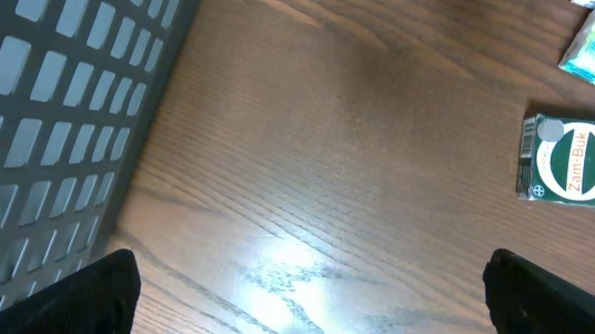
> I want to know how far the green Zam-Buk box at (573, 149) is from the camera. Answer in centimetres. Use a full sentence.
Seen from the camera, the green Zam-Buk box at (573, 149) lies at a depth of 25.6 cm.
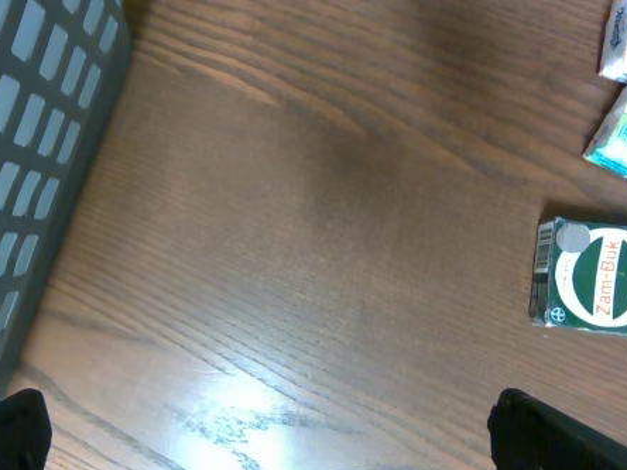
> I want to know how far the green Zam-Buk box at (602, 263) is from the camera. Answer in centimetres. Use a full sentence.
Seen from the camera, the green Zam-Buk box at (602, 263) lies at a depth of 25.6 cm.
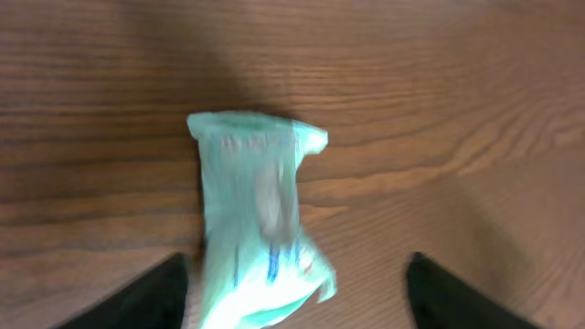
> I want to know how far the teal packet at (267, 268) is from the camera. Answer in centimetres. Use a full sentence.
Seen from the camera, the teal packet at (267, 268) lies at a depth of 15.3 cm.
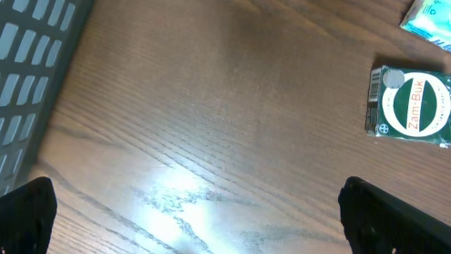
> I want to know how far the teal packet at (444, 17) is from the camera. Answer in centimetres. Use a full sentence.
Seen from the camera, the teal packet at (444, 17) lies at a depth of 25.3 cm.
